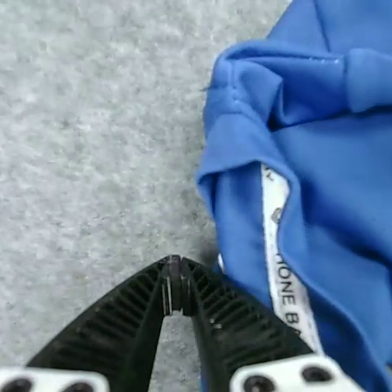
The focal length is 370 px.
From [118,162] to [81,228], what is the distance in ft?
0.11

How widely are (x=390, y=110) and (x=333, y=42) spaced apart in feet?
0.12

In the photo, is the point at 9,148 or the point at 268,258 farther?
the point at 9,148

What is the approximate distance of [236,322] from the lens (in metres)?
0.09

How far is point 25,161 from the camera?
15.9cm

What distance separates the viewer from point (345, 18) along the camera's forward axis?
0.508 ft

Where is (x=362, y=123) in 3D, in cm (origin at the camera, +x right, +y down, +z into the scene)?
(6.6, -2.9, 14.7)

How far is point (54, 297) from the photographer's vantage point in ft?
0.56

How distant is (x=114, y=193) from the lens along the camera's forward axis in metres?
0.16

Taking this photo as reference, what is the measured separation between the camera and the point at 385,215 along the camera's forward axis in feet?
0.45

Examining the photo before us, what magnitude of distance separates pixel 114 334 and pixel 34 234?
0.305 ft

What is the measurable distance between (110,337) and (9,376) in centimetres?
2.3

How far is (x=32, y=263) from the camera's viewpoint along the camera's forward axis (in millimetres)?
167

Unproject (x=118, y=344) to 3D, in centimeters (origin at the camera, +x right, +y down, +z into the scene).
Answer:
(-1.8, 3.4, 8.7)

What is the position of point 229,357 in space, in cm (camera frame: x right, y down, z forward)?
(0.7, 3.5, 8.2)

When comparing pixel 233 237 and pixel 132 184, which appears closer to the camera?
pixel 233 237

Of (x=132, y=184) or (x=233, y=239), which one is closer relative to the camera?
(x=233, y=239)

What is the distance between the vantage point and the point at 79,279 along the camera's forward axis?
6.65 inches

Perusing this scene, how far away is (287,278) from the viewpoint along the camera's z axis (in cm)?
12.2

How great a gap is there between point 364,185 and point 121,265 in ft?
0.35

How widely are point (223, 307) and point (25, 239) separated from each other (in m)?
0.11
